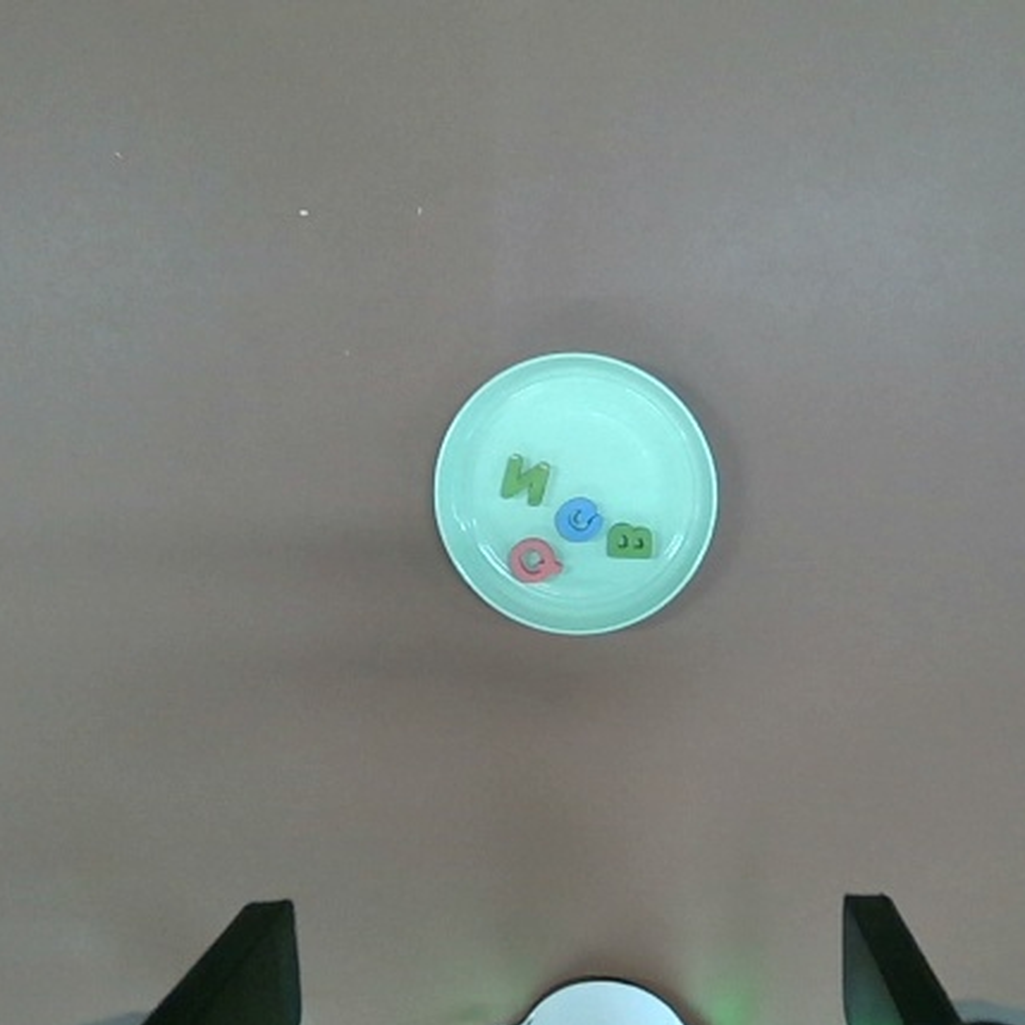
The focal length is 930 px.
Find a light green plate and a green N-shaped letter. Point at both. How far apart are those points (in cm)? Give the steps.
Light green plate: at (574, 476), depth ~ 66.6 cm
Green N-shaped letter: at (517, 479), depth ~ 66.8 cm
Offset across the image ~ 4.1 cm
Depth offset = 66.8 - 66.6 = 0.2 cm
Straight-line distance = sqrt(offset across the image**2 + depth offset**2) = sqrt(4.1**2 + 0.2**2) = 4.1 cm
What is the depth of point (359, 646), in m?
0.707
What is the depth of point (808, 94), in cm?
60.7
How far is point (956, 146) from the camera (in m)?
0.610
